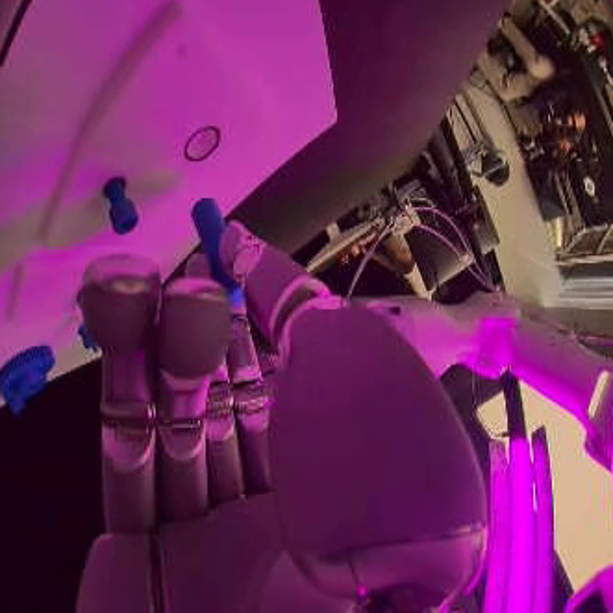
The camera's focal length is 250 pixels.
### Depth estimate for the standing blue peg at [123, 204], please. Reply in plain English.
About 9.6 centimeters.

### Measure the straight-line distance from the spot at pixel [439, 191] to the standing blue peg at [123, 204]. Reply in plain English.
It comes to 62.5 centimeters.

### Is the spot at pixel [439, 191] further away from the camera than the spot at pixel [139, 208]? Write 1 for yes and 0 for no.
1

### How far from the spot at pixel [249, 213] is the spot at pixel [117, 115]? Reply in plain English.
I'd say 19.2 centimeters.

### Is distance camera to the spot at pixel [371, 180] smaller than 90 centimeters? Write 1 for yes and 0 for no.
1

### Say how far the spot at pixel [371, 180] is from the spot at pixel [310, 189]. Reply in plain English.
My estimate is 20.1 centimeters.

